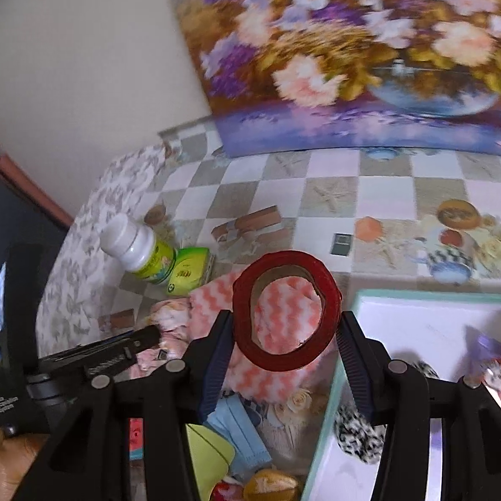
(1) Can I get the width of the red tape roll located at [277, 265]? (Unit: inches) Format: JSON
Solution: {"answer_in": 1.9}
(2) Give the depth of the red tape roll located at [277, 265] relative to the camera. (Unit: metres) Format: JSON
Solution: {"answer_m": 0.128}
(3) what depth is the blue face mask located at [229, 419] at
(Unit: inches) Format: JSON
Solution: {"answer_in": 7.8}
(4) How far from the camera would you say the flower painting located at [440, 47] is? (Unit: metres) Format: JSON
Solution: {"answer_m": 0.190}
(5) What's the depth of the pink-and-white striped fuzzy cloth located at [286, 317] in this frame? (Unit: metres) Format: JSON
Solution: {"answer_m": 0.211}
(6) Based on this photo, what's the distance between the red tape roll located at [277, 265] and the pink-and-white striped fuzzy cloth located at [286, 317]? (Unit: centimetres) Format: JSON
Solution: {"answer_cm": 9.7}
